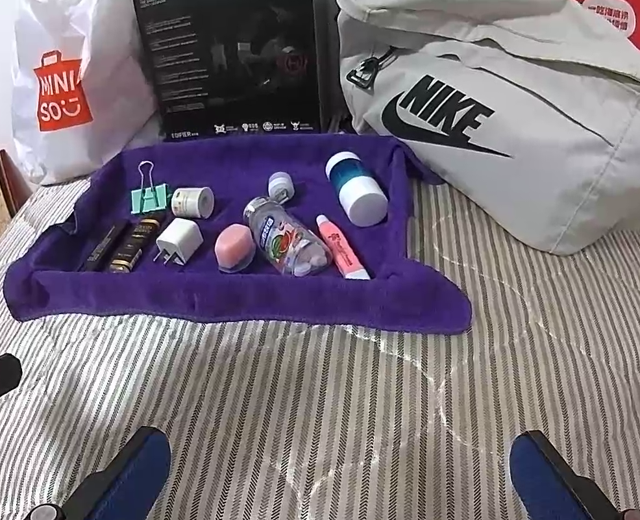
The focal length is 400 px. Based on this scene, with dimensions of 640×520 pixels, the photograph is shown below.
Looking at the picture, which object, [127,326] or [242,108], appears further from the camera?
[242,108]

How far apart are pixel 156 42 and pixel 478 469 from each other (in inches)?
20.53

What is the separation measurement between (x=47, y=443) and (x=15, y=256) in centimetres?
27.9

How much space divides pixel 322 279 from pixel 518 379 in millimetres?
146

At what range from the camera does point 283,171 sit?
1.350ft

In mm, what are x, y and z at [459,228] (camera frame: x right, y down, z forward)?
(122, -30, 339)

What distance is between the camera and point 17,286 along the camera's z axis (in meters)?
0.29

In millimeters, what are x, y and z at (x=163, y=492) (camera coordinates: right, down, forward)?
(-96, 134, 195)

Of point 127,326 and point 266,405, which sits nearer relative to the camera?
point 266,405

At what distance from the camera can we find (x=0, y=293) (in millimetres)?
343

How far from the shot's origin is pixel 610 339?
0.24m

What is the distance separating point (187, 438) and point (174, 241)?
15.9 cm

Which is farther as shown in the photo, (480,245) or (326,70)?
(326,70)

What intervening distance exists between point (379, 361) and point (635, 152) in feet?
0.78

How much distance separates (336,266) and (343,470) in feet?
0.51

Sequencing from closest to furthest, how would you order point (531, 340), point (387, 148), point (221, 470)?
point (221, 470) < point (531, 340) < point (387, 148)

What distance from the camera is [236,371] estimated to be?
255 millimetres

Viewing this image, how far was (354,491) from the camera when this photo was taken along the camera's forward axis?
0.626ft

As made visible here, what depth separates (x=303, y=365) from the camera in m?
0.25

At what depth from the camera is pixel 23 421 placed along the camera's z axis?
0.23m

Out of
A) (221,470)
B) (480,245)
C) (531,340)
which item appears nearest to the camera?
(221,470)

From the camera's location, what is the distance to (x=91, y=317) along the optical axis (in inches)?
11.88

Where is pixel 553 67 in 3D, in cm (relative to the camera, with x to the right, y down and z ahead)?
(17.8, -15.9, 24.9)
